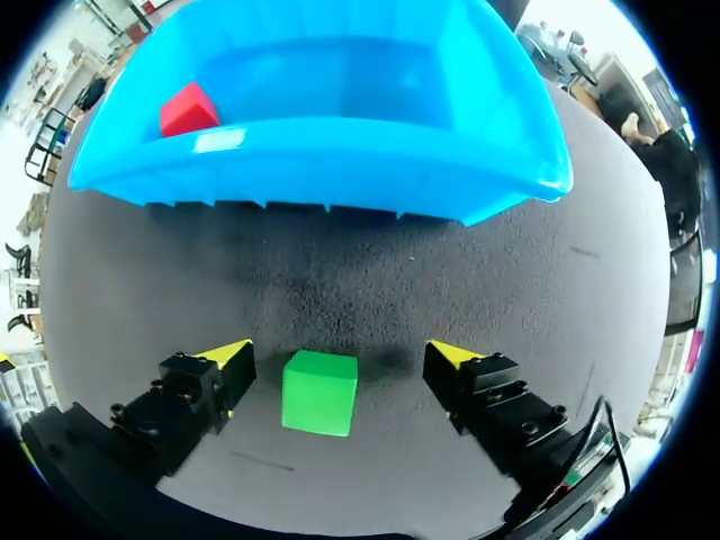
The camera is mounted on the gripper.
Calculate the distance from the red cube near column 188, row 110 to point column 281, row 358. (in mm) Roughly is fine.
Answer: ~153 mm
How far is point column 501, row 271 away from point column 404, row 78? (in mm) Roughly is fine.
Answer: ~137 mm
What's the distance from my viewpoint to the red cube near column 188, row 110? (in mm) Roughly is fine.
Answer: ~95 mm
